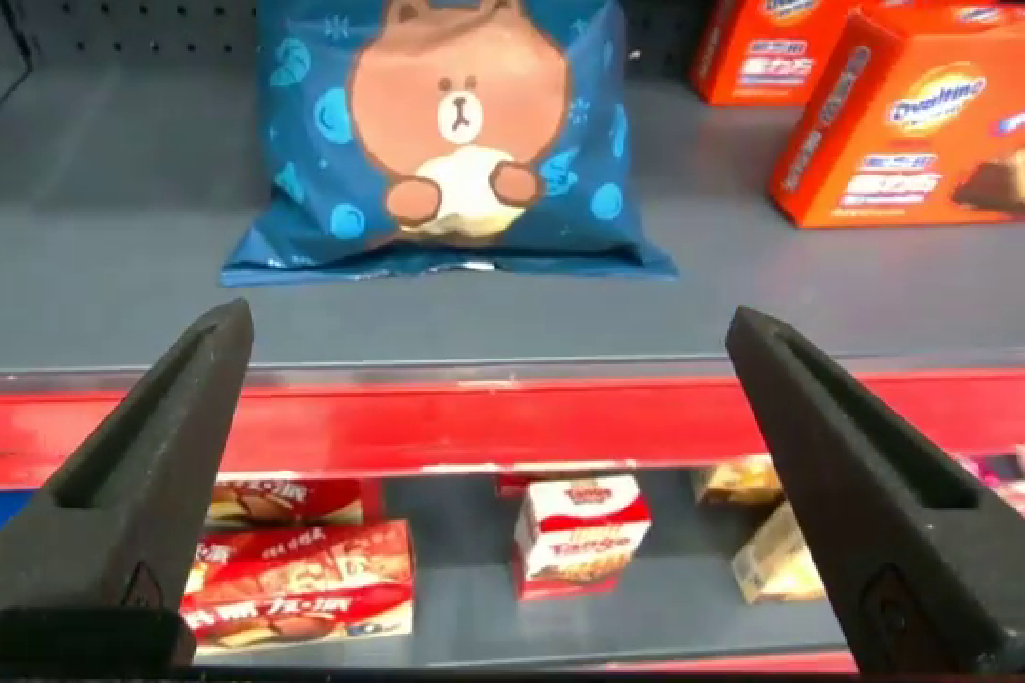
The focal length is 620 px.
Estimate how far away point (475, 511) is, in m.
0.64
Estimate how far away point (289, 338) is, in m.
0.26
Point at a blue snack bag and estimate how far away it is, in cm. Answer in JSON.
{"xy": [447, 129], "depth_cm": 24.3}
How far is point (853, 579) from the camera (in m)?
0.09
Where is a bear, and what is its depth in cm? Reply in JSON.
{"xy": [460, 78], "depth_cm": 23.8}
